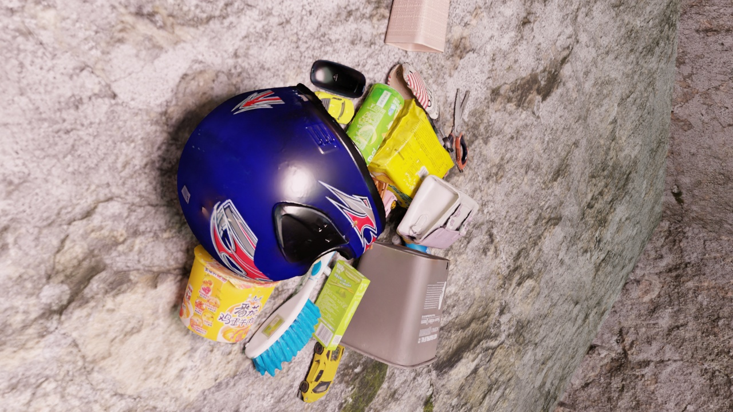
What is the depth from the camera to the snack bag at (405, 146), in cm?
109.5
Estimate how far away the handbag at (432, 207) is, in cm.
113.2
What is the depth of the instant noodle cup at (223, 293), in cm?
80.9
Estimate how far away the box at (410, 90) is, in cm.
107.7
